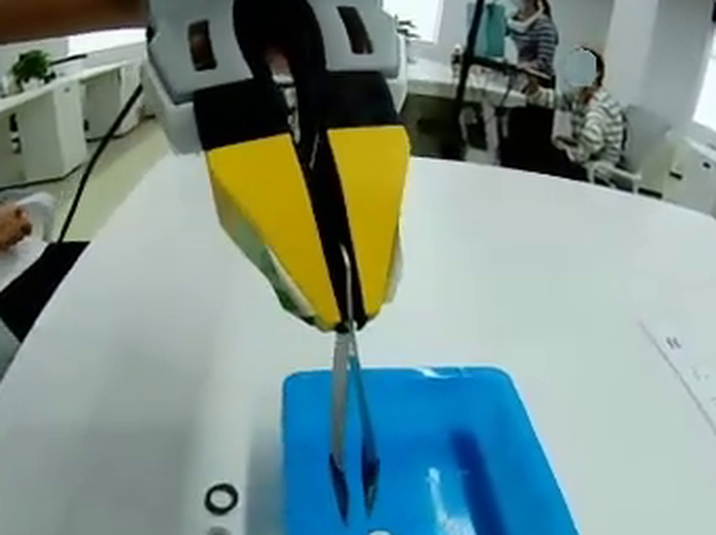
farther from camera (the surface at (622, 22) vs the surface at (551, 481)): surface at (622, 22)
the surface at (580, 158) depth from viewpoint (centimetres): 189
camera range to the surface at (477, 468) (centimetres): 23
the surface at (198, 313) distance from lens (centimetres): 34
the surface at (578, 63) depth from viewpoint (centimetres): 172
